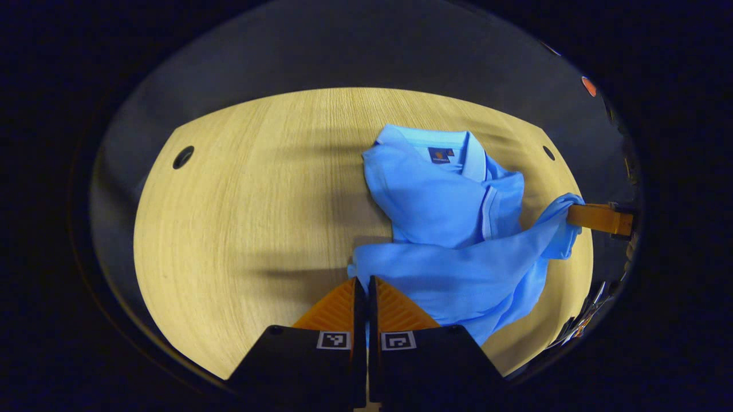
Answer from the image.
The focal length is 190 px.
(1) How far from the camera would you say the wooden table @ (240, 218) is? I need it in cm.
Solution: 17.0 cm
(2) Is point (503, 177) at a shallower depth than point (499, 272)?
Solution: Nope
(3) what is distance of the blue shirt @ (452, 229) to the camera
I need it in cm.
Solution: 17.5 cm
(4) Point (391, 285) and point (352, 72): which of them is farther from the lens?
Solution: Point (352, 72)
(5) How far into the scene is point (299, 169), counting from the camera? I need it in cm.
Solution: 19.7 cm
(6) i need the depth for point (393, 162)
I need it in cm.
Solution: 19.4 cm
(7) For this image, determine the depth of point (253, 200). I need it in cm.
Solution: 18.0 cm
